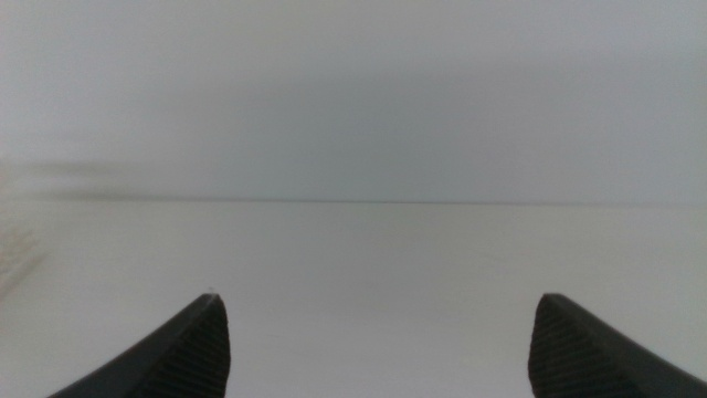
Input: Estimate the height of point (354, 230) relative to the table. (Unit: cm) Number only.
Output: 0.0
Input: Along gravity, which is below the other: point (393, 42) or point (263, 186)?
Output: point (263, 186)
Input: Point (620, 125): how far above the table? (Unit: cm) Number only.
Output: 10.3
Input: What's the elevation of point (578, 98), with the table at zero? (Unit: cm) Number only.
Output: 13.5
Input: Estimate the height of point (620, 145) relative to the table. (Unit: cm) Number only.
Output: 8.0
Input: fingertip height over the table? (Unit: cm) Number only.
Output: 27.9
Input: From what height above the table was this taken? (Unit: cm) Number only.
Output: 37.3
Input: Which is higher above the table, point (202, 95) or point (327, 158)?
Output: point (202, 95)
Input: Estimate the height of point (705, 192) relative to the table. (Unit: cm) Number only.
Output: 2.2
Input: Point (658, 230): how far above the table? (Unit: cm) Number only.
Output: 0.0
